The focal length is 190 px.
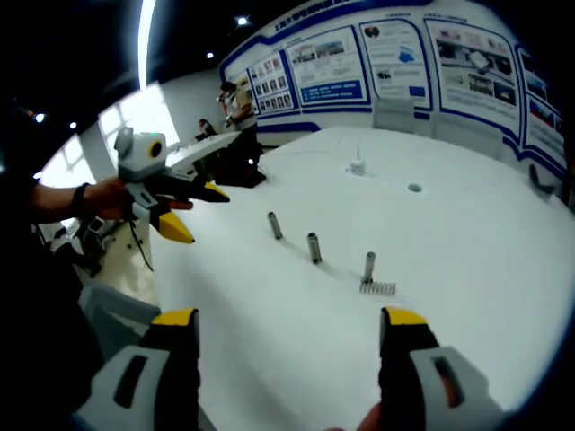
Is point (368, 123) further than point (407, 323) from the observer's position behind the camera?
Yes

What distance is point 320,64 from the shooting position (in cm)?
178.3

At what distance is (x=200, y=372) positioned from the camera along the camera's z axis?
177 mm

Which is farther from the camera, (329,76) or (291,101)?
(291,101)

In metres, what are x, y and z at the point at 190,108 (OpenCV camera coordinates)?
(-2.282, -2.627, 3.306)

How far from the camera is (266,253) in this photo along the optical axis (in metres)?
0.340

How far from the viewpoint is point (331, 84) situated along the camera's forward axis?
1.910m

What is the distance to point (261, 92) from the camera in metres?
2.888

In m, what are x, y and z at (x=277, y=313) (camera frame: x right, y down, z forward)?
(-0.018, 0.127, 0.241)

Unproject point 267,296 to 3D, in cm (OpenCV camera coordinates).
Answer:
(-3.5, 11.1, 26.6)

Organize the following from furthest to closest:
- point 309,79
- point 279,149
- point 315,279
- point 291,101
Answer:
point 291,101
point 309,79
point 279,149
point 315,279

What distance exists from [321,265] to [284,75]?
10.164ft

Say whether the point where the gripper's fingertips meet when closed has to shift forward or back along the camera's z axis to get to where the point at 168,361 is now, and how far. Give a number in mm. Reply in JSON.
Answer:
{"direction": "back", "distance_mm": 73}

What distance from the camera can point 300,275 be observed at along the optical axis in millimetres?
286

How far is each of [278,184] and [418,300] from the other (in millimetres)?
470

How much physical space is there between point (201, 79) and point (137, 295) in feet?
14.944

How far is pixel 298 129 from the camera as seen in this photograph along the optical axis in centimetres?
289.5

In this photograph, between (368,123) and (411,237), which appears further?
(368,123)

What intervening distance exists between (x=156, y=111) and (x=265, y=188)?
429.8cm

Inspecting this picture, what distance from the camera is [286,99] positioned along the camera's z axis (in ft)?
8.595

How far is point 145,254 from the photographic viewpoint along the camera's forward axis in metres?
1.773

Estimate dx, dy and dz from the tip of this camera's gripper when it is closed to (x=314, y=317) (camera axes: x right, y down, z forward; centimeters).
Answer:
(2.8, 6.3, 9.9)

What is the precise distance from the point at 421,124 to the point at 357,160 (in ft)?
5.721

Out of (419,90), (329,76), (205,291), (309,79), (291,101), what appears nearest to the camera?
(205,291)

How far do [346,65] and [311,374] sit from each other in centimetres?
255.1

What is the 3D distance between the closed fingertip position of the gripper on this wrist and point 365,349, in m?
0.130

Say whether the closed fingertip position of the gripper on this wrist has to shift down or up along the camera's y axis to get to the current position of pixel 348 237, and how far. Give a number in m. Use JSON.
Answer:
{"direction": "up", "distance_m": 0.035}
